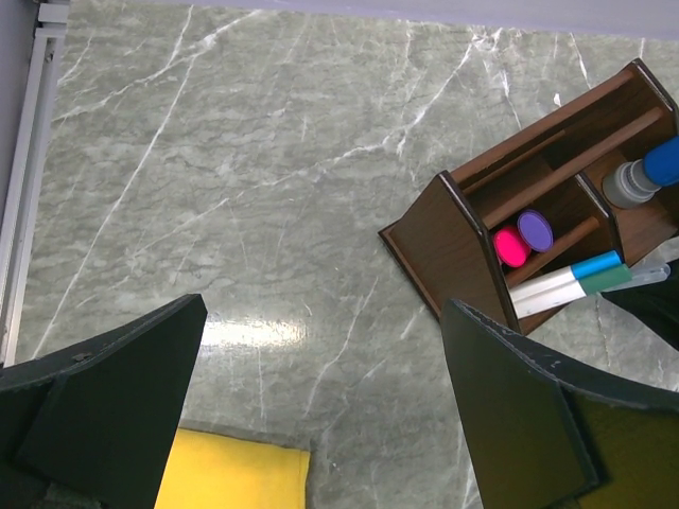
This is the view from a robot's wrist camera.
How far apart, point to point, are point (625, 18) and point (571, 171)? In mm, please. about 333 mm
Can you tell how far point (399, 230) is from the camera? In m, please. about 0.341 m
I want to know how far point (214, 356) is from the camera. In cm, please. about 33.8 cm
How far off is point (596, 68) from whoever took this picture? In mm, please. about 462 mm
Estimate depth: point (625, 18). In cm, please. about 46.2 cm
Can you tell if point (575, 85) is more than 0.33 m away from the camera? yes
